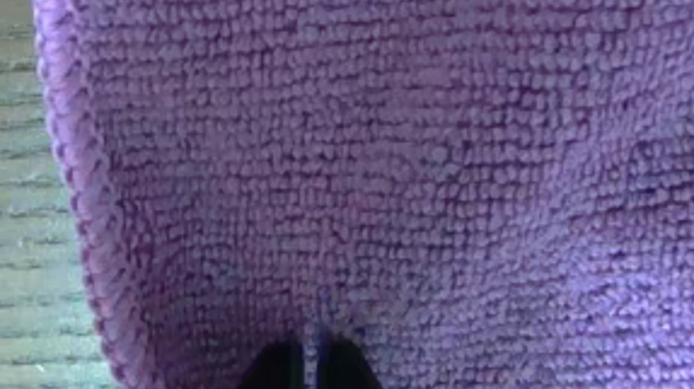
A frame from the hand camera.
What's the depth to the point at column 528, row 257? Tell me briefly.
Roughly 8.7 cm.

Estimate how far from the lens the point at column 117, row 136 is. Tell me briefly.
8.4 cm from the camera.

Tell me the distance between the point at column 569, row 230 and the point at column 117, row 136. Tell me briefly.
Somewhere around 5.0 cm.

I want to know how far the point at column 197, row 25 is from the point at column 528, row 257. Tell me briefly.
It's about 4.3 cm.

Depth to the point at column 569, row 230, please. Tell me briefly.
It's roughly 8.6 cm from the lens.

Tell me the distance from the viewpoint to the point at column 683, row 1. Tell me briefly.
The depth is 7.5 cm.

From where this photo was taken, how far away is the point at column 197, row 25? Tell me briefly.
Maybe 7.9 cm.

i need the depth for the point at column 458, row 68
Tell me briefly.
About 8.0 cm.

